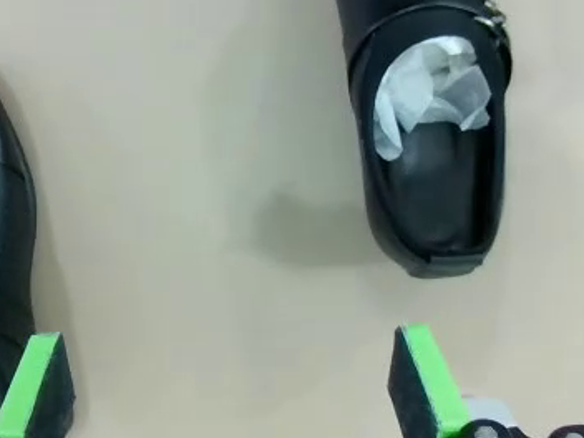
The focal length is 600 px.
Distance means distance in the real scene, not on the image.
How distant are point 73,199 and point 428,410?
0.312 meters

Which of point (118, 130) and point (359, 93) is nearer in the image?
point (359, 93)

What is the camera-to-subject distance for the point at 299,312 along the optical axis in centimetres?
37.4

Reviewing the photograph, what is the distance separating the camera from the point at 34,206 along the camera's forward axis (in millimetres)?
365

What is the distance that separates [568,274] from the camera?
0.359 metres

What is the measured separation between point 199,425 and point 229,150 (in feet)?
0.609

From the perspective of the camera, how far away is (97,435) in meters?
0.397

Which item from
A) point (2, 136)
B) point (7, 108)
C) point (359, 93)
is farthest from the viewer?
point (7, 108)

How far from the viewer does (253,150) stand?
0.360m

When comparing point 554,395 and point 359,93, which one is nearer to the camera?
point 359,93

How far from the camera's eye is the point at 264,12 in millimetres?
346

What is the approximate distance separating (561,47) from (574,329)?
17.9cm

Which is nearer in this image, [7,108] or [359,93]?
[359,93]

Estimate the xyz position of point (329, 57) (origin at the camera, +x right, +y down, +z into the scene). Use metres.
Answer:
(0.023, -0.095, 0.348)

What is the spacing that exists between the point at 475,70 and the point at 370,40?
1.94 inches

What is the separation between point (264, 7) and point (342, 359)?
222 mm

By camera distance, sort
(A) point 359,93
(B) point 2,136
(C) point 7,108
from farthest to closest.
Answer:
(C) point 7,108, (B) point 2,136, (A) point 359,93

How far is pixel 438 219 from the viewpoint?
269 millimetres

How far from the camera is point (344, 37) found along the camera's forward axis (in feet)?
0.947

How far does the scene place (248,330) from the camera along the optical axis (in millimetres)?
377

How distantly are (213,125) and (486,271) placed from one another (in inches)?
7.51

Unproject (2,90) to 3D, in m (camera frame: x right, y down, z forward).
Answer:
(-0.192, -0.084, 0.363)

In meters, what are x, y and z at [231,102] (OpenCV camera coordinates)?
(-0.036, -0.070, 0.356)
